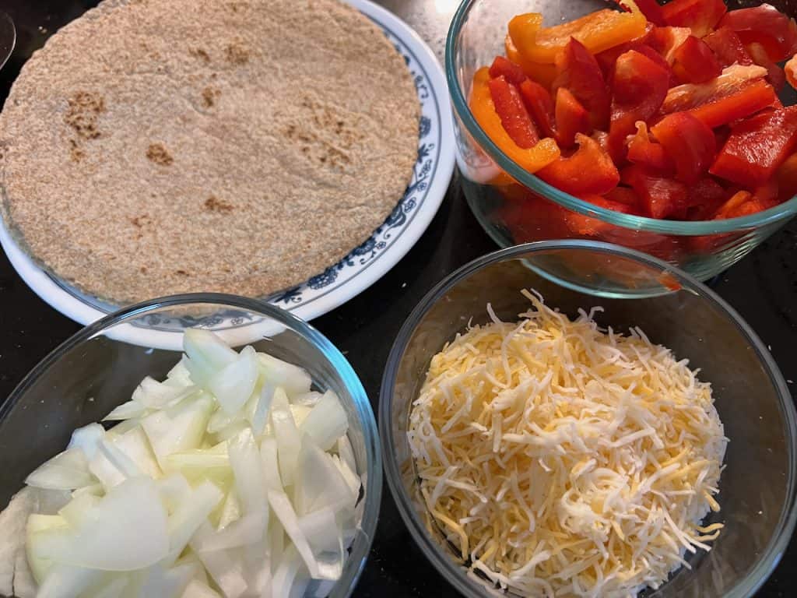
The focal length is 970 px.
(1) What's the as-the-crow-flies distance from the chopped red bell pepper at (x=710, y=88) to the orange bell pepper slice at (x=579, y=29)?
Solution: Straight line: 6.9 cm.
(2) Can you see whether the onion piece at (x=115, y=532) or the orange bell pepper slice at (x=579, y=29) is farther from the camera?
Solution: The orange bell pepper slice, by depth.
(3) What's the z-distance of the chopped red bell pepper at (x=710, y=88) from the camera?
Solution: 46.2 cm, roughly.
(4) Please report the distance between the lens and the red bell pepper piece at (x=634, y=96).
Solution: About 45.4 cm from the camera.
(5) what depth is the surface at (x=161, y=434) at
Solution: Close to 40.4 cm.
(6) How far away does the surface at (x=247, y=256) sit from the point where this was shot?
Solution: 50.8 cm, roughly.
